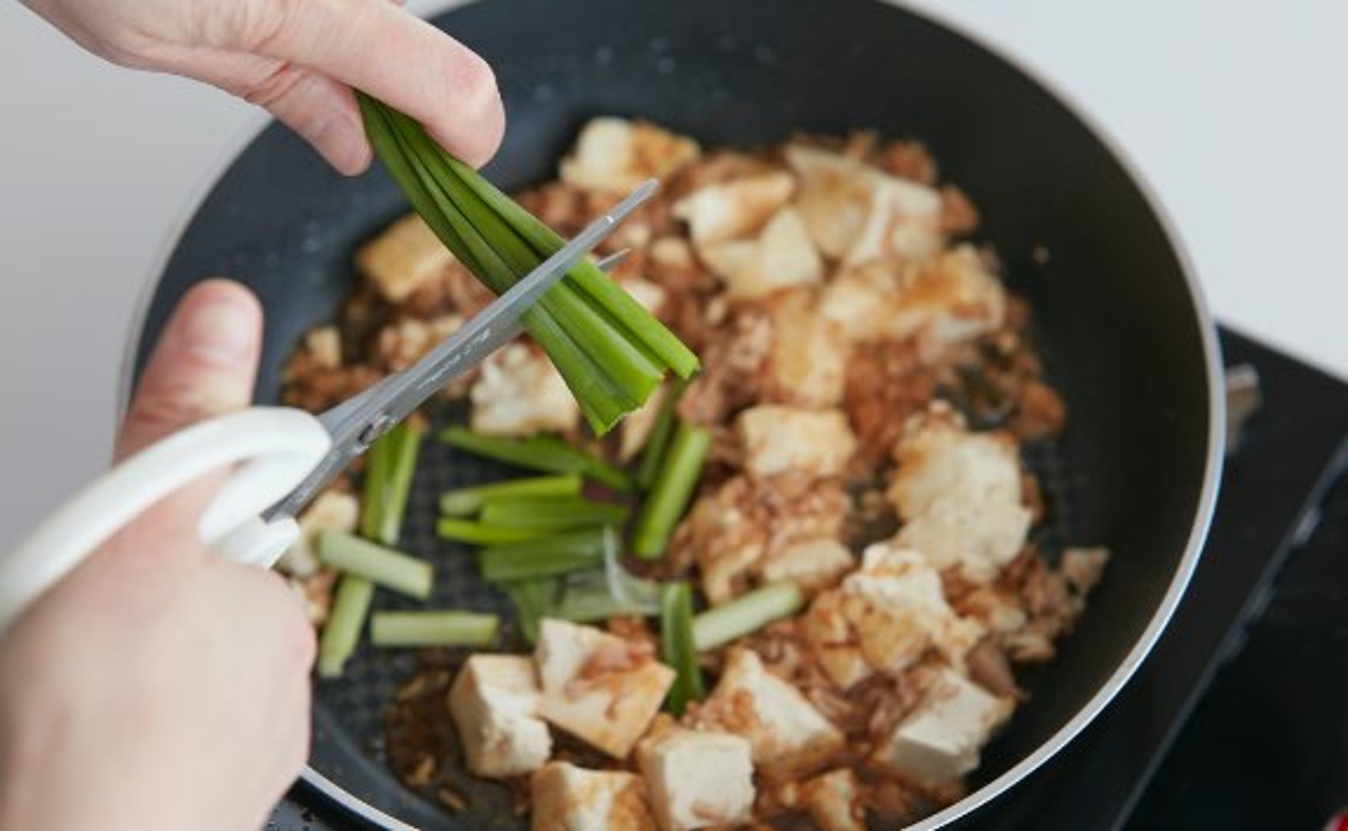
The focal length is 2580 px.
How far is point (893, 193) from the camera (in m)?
0.722
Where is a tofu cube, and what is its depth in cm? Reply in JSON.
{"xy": [886, 618], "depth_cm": 64.2}
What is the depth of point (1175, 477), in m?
0.659
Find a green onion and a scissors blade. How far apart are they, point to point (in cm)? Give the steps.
Green onion: at (510, 252), depth: about 59.1 cm
Scissors blade: at (447, 357), depth: about 55.2 cm
Gap across the image: about 2.7 cm
Depth gap = 59.1 - 55.2 = 3.9 cm
Distance = sqrt(gap across the image^2 + depth gap^2) = sqrt(2.7^2 + 3.9^2) = 4.7 cm
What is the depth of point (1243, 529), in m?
0.658
